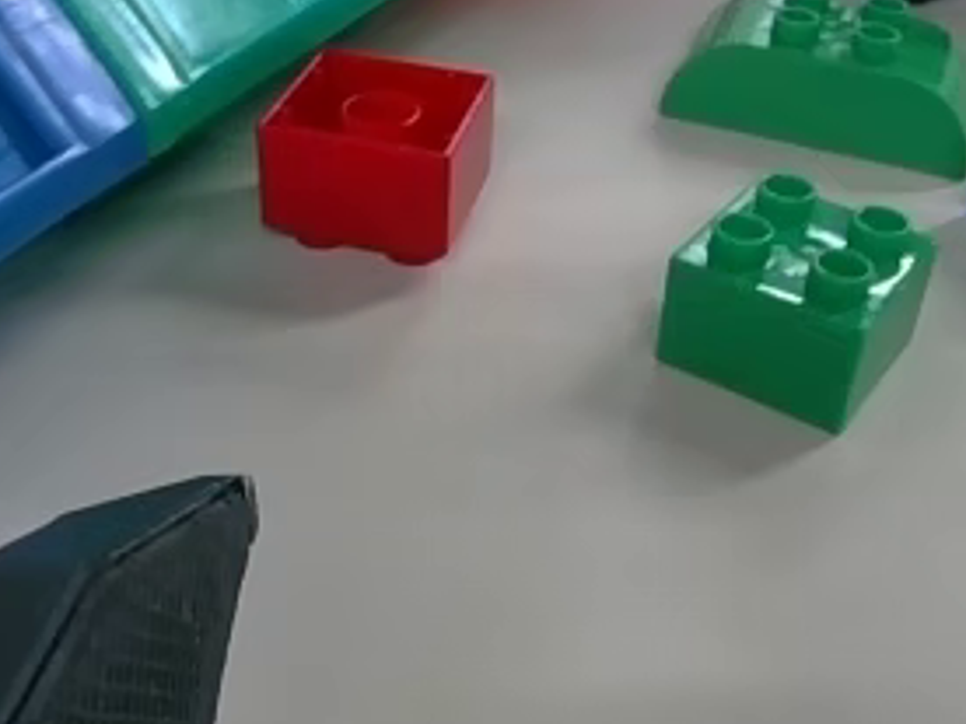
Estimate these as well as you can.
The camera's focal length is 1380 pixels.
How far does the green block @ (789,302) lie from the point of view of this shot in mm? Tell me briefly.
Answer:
From where the picture was taken, the green block @ (789,302) is about 203 mm away.
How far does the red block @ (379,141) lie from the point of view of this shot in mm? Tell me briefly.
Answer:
From where the picture was taken, the red block @ (379,141) is about 227 mm away.
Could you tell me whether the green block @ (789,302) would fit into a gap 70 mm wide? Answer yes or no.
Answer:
Yes.
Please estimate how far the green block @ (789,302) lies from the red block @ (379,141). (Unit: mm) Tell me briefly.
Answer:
The distance of the green block @ (789,302) from the red block @ (379,141) is about 75 mm.
